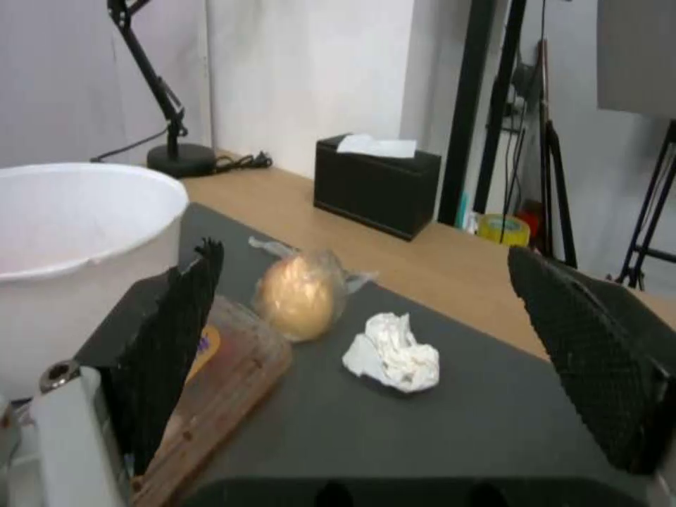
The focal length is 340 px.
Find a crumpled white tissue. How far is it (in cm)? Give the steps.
Location: (392, 351)
Edges: (356, 335), (440, 365)
Span in pixels = sqrt((440 - 356)^2 + (365 - 335)^2) = 89 px
Physical span: about 8.1 cm
Depth = focal length * physical span / span in pixels = 340 * 8.1 / 89 = 30.9 cm
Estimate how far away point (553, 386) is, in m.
0.321
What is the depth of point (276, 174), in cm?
80.0
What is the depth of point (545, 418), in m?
0.290
